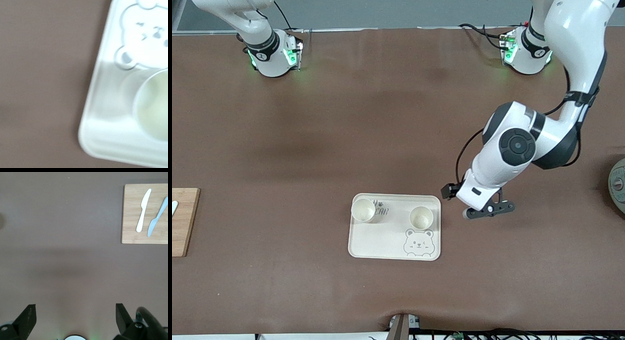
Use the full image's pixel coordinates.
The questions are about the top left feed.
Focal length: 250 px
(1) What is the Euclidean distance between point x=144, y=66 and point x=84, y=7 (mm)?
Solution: Looks like 105 mm.
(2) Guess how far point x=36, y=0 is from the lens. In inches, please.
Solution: Maybe 11.8 in.
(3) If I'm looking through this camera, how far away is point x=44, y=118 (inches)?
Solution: Point x=44, y=118 sits about 12.6 in away.
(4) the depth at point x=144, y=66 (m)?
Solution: Roughly 0.328 m.
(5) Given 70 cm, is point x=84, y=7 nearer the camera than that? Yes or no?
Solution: Yes
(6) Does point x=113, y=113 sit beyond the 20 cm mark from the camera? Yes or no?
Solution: Yes
